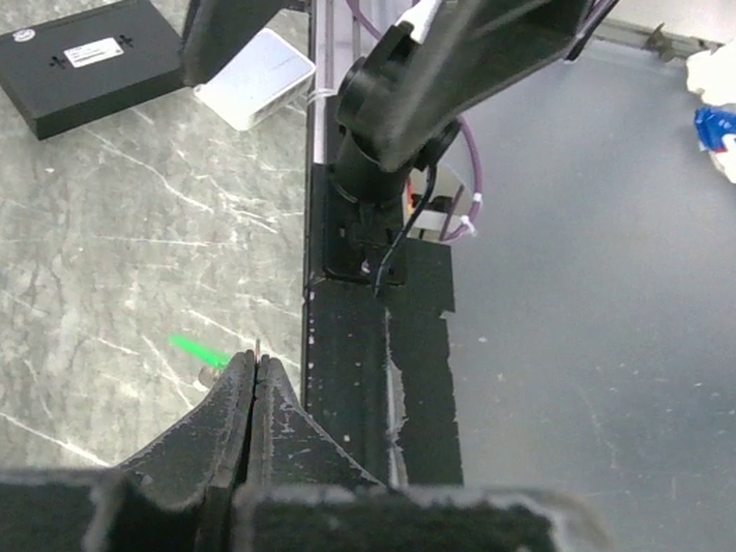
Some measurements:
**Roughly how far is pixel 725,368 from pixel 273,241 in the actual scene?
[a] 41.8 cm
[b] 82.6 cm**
a

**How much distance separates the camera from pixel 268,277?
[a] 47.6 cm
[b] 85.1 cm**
a

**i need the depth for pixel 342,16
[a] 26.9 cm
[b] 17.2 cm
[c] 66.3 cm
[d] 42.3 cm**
c

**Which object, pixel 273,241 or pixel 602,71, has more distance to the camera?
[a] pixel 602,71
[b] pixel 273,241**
a

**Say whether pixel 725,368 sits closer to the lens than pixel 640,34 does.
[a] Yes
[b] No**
a

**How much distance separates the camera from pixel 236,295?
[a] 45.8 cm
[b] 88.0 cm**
a

